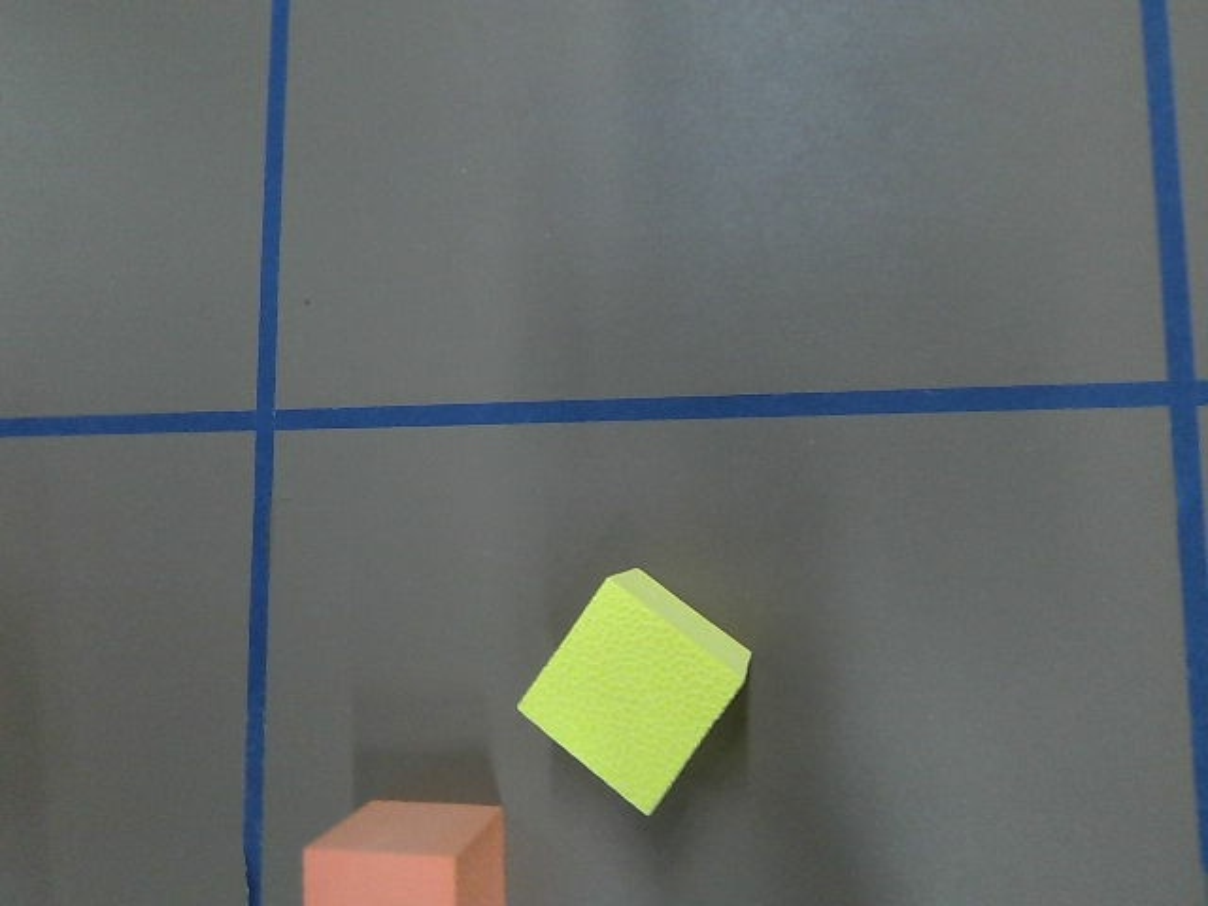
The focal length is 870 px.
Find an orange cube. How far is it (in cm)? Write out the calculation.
Pixel: (401, 854)
Edge pixels: (304, 853), (503, 853)
Span in pixels = 503 - 304 = 199 px
Physical span ~ 8.2 cm
Depth = focal length * physical span / span in pixels = 870 * 8.2 / 199 = 35.8 cm
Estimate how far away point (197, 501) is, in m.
0.426
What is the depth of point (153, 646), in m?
0.425
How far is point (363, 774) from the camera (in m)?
0.398
